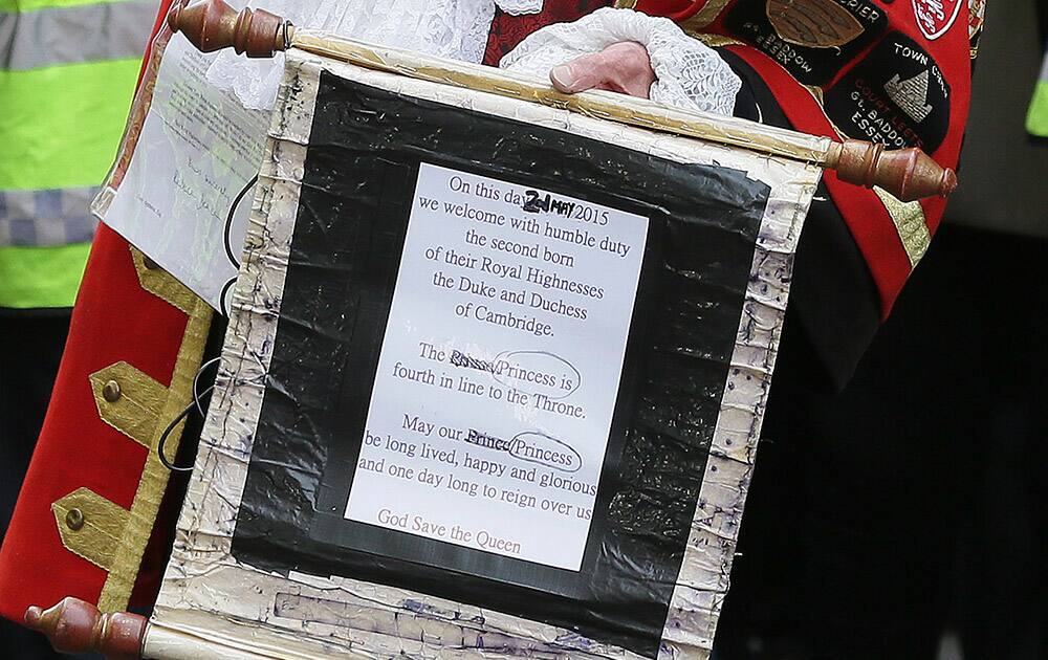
Say the depth of the embroidered badge at (x=893, y=97).
=> Around 1.57 m.
Do you think the white lace cuff at (x=664, y=51) or the spot at pixel (x=812, y=506) is closer to the camera?
=> The white lace cuff at (x=664, y=51).
Could you estimate how far the turned wood finial at (x=891, y=170) is from the camera?
=> Around 1.37 m.
If I'm looking through this camera, how far away is the spot at pixel (x=282, y=317)?
=> Around 1.41 m.
Give me the depth of the spot at pixel (x=445, y=368).
=> Around 1.39 m.
Please determine how far apart the turned wood finial at (x=891, y=170) and the embroidered badge at (x=893, y=97) are.
=> Around 0.22 m.
